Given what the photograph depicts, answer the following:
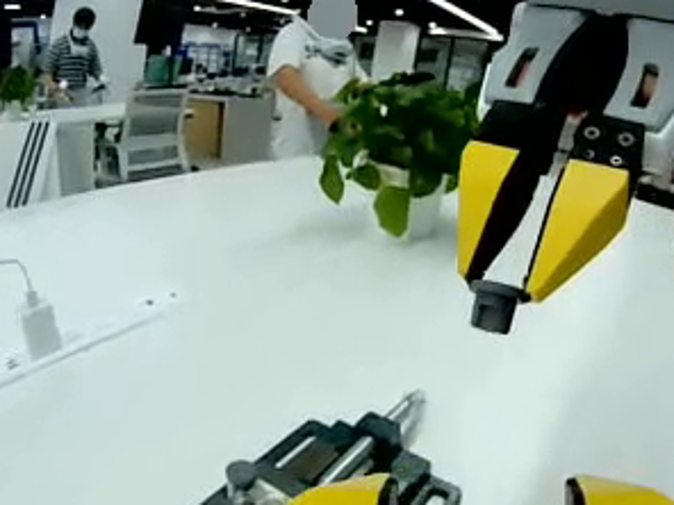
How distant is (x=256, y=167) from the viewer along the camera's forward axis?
142.1 centimetres

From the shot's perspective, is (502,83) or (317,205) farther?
(317,205)

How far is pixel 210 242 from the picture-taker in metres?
0.782

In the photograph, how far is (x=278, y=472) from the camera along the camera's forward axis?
0.899ft

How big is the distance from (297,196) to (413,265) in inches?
17.80

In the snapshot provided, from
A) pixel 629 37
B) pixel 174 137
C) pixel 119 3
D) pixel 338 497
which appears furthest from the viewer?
pixel 119 3

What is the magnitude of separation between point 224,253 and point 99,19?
5665mm

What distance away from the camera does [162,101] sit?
303.2 centimetres

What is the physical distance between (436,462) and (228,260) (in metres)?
0.466

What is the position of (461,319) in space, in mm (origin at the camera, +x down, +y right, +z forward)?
(83, 153, 579)

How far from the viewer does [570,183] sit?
0.446 feet

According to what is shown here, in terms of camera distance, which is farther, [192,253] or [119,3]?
[119,3]

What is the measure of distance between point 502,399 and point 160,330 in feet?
1.209

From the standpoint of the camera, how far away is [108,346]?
0.466 metres

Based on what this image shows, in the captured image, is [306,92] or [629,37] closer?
[629,37]

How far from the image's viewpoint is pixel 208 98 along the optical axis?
4.894m

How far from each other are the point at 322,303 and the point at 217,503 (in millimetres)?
370

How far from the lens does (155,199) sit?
40.06 inches

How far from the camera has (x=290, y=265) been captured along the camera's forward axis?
28.03 inches

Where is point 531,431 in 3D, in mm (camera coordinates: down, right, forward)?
(159, 165, 377)

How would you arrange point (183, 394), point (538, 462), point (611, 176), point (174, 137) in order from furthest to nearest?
point (174, 137) → point (183, 394) → point (538, 462) → point (611, 176)

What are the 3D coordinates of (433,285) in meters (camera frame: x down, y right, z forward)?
(0.047, 0.138, 0.679)

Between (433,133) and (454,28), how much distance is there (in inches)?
223.66
